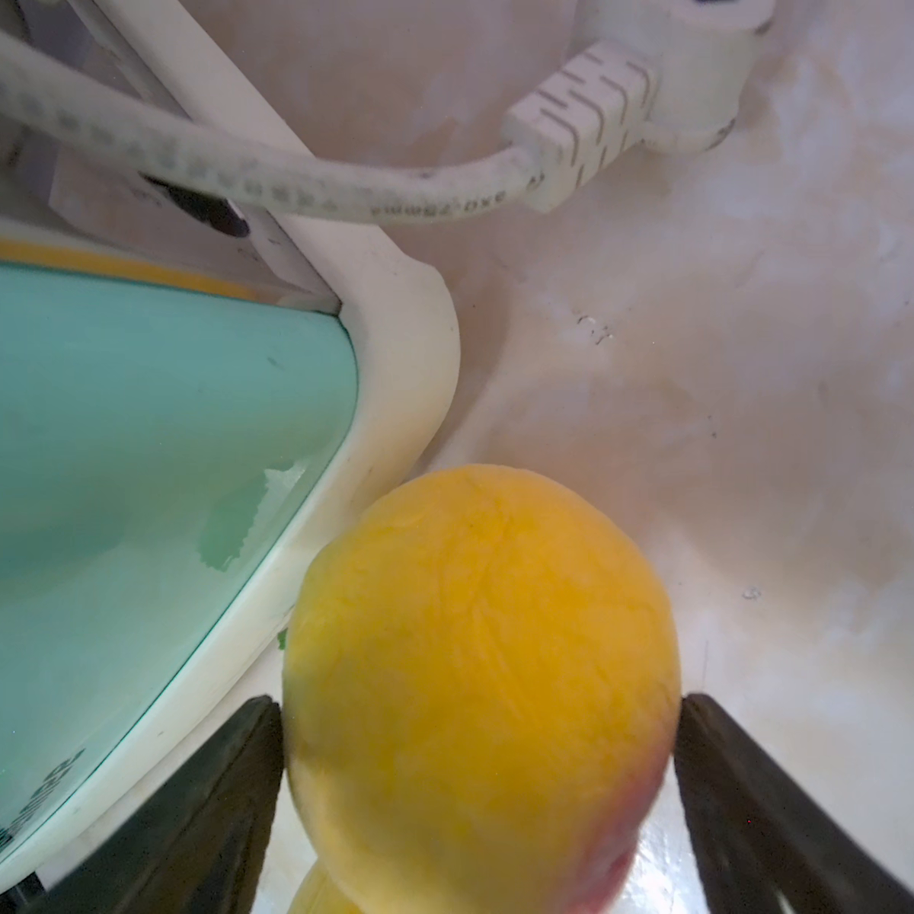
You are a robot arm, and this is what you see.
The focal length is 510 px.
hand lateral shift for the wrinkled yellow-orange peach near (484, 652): Right: 0.2 centimetres.
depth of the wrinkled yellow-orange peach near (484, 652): 7.8 centimetres.
